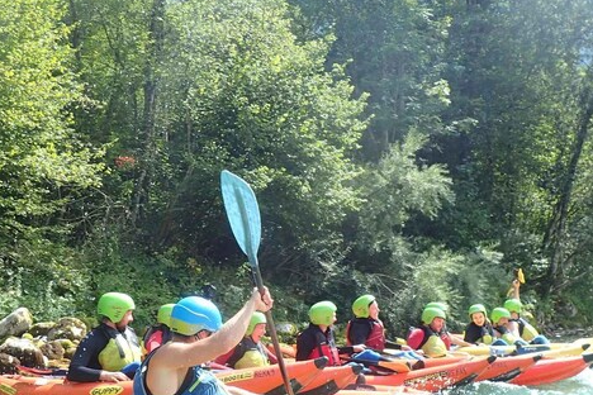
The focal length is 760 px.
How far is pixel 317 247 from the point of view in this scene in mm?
15007

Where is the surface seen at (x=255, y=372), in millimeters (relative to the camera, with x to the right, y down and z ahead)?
(-397, 1695, 7232)

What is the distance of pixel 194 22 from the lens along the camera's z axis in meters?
14.6

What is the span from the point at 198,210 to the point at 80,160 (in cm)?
290

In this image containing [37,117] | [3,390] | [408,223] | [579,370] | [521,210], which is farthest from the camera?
[521,210]

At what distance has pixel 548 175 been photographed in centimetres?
2184

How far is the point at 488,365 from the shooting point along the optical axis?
8.80m

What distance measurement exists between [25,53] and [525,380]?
886 cm

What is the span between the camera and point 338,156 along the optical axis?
14.6 m

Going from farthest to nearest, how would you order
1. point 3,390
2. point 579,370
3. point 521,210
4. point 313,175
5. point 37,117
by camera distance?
1. point 521,210
2. point 313,175
3. point 37,117
4. point 579,370
5. point 3,390

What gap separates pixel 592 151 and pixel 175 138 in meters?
12.2

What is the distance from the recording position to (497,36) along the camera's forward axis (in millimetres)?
21703

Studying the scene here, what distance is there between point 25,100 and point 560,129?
1523 centimetres

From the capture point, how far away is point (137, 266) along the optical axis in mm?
13831

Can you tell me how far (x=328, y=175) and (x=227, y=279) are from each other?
9.28 ft

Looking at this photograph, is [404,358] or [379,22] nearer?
[404,358]

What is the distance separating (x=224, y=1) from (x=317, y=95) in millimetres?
2695

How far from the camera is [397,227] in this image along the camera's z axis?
16732 mm

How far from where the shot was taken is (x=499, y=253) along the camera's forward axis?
1739cm

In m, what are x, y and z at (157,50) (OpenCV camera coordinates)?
(-2.73, -2.88, 15.01)

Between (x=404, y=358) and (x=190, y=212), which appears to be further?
(x=190, y=212)

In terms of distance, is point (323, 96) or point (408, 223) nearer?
point (323, 96)

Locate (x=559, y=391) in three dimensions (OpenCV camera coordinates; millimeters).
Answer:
(3057, 2272, 8937)
